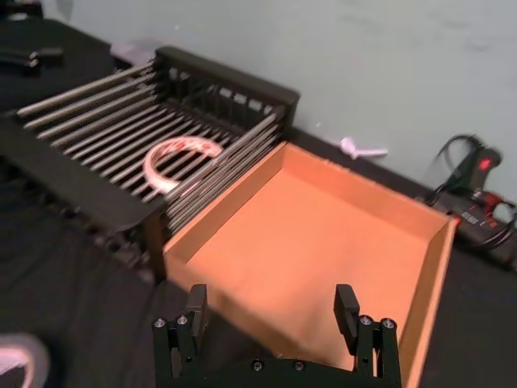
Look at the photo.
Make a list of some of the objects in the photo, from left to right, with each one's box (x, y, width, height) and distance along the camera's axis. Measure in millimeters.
black metal dish rack: [0, 47, 300, 233]; 380 mm
red white tape roll: [143, 137, 80, 57]; 385 mm
orange cardboard box: [165, 143, 290, 245]; 309 mm

